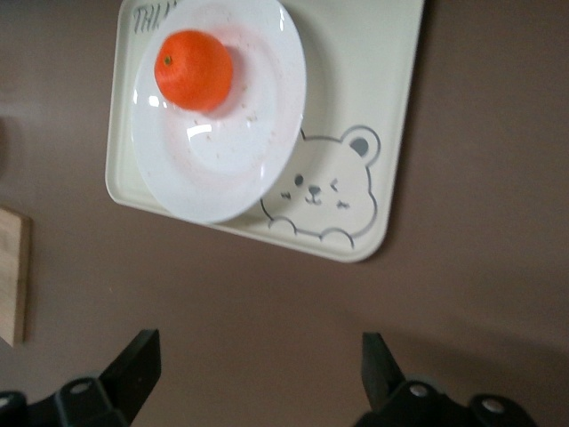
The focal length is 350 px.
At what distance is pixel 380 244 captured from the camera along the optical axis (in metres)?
0.278

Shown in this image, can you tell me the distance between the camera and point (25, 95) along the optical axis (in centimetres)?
60.8

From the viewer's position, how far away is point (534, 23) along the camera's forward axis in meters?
0.225

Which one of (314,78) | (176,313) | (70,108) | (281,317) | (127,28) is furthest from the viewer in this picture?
(70,108)

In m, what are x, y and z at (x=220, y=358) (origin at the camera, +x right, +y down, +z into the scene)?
(-0.073, 0.156, 0.374)

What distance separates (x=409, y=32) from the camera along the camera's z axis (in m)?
0.265

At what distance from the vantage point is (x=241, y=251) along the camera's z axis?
35.7 cm

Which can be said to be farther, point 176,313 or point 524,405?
point 176,313

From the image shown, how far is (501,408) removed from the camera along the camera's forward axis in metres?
0.093

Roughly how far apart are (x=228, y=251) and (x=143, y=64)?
0.241 metres

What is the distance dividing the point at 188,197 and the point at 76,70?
1.074 feet

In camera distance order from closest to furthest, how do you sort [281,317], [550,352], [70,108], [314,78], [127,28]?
[550,352], [314,78], [281,317], [127,28], [70,108]

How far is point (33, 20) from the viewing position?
587 millimetres

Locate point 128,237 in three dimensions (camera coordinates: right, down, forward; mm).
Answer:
(-211, 30, 457)

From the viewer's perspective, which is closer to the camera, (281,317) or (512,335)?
(512,335)

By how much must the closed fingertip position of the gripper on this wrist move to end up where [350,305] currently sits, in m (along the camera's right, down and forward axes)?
(0.066, 0.018, 0.132)

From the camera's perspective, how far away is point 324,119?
304mm

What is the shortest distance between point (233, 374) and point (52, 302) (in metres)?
0.395

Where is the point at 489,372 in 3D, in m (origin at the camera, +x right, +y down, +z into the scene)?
(0.144, 0.112, 0.242)

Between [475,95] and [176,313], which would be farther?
[176,313]

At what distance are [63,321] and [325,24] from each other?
580 millimetres

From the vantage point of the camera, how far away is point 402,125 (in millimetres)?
266

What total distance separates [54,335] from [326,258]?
1.721 feet

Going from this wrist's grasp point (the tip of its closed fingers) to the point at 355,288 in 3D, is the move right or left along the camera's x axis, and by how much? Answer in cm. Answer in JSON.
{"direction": "right", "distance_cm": 6.9}

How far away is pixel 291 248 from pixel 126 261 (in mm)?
259

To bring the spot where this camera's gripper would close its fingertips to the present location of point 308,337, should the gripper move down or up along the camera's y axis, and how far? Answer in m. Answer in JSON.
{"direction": "down", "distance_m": 0.054}

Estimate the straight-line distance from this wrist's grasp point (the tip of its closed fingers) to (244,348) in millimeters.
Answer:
211
